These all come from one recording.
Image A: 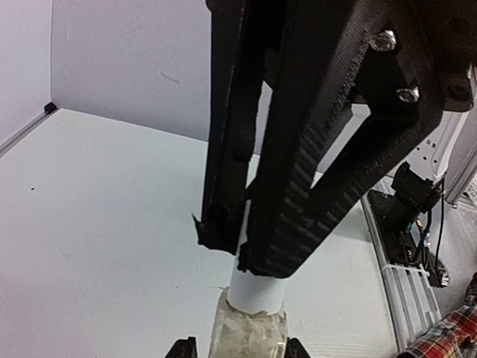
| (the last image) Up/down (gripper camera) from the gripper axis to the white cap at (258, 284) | up |
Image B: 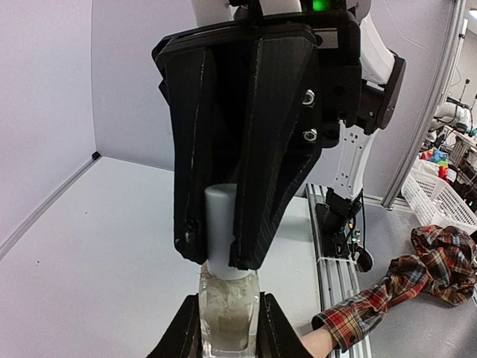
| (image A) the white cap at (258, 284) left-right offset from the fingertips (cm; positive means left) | -0.4 |
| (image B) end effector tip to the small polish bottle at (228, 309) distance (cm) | 1.8 |
